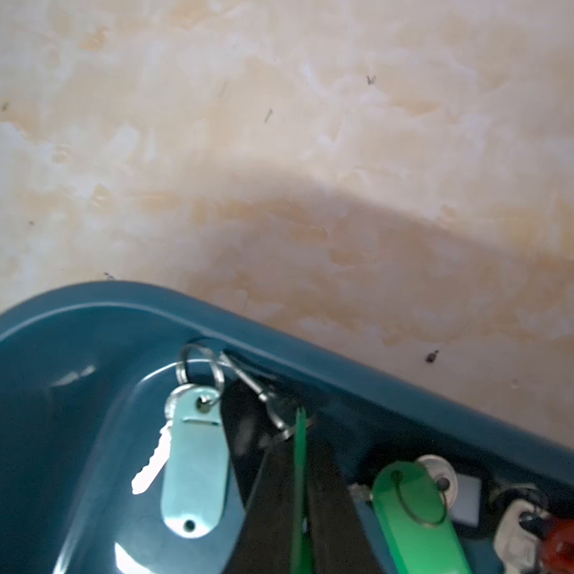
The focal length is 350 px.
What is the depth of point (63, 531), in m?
0.124
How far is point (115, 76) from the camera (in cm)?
16.9
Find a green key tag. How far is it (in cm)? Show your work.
Position in the image: (409, 505)
Opposite edges: (387, 543), (449, 519)
Size in pixels = sqrt((449 - 387)^2 + (543 - 519)^2) = 66 px
True size: about 2.1 cm
Distance from the camera = focal length * true size / size in pixels = 350 * 2.1 / 66 = 11.1 cm
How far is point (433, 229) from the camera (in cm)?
14.3
